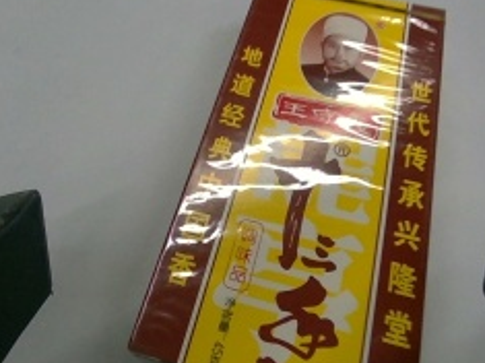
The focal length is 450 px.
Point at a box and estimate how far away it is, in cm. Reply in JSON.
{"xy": [283, 310], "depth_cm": 9.7}
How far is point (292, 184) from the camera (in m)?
0.11
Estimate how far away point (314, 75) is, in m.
0.13
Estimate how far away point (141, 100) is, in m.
0.15
